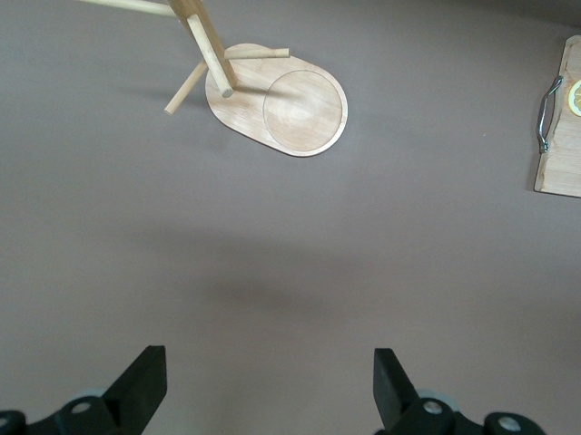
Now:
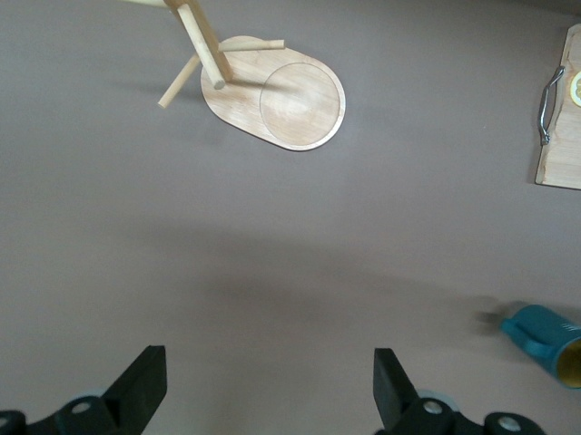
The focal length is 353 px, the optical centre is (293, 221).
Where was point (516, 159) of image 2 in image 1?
[516, 167]
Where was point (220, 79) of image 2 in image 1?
[228, 87]
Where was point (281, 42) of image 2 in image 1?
[286, 50]
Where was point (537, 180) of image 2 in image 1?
[536, 188]
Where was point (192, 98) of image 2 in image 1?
[197, 104]
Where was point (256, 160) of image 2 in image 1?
[259, 166]
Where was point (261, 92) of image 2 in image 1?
[265, 99]
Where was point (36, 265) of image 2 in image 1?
[39, 267]
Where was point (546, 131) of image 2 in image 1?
[544, 140]
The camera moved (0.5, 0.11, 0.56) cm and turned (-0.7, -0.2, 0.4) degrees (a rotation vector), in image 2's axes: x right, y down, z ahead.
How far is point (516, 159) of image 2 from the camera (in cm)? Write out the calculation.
In image 1: (516, 167)
Lens distortion: small
With the camera's turn undone = (516, 167) rotated by (0.7, 0.2, -0.4) degrees = (518, 161)
Shift in x = 518 − 516 = 2 px, too small to triangulate
Depth by eye ≈ 55.1 cm
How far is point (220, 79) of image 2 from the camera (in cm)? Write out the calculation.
In image 1: (228, 87)
Lens distortion: small
With the camera's turn undone = (228, 87) rotated by (0.7, 0.2, -0.4) degrees = (228, 83)
Shift in x = 228 − 220 = 8 px, too small to triangulate
Depth by eye ≈ 26.1 cm
